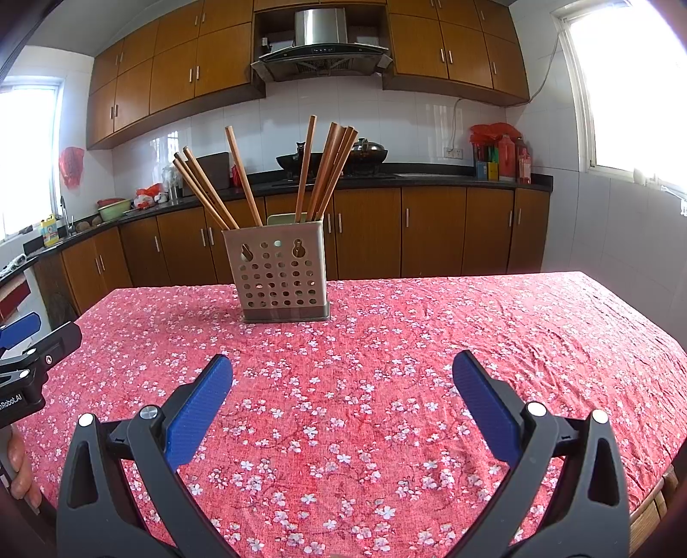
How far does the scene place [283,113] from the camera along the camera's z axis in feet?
5.551

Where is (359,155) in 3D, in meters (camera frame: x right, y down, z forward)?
(0.101, -0.761, 1.505)

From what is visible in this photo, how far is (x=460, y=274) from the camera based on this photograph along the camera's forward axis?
64.37 inches

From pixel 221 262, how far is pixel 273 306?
1.327 metres

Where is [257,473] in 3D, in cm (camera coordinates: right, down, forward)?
(-6.9, 15.7, 16.4)

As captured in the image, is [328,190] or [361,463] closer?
[361,463]

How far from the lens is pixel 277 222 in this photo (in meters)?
0.377

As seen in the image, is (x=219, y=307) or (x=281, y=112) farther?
(x=281, y=112)

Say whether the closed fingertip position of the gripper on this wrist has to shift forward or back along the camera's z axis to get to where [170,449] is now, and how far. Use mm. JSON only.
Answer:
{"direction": "back", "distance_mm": 74}

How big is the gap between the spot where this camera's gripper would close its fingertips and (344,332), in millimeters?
228

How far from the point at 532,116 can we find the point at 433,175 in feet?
3.495

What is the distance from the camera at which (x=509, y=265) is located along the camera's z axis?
1629 mm

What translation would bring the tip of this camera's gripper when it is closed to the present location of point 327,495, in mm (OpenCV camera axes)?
(-13, 124, 19)

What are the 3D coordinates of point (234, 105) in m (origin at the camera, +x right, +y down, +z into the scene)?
(-0.854, -1.367, 1.632)

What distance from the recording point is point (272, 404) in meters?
0.237

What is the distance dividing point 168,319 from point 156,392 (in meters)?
0.190

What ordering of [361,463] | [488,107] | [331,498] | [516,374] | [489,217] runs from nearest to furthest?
[331,498]
[361,463]
[516,374]
[489,217]
[488,107]

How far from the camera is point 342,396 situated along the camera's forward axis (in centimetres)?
24.7

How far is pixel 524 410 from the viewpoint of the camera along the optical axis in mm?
61

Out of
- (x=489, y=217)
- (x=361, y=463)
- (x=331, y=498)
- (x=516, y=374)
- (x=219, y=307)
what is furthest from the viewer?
(x=489, y=217)

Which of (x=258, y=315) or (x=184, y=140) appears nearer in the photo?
(x=258, y=315)

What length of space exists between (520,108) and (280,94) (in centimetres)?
195.6

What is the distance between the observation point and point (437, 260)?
5.223 feet

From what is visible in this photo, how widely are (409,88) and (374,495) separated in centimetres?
220.0

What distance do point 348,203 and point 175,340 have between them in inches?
49.03

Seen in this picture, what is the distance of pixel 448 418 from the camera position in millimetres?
208

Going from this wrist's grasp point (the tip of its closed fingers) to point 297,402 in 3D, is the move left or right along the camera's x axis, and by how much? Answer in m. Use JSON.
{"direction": "left", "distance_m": 0.047}
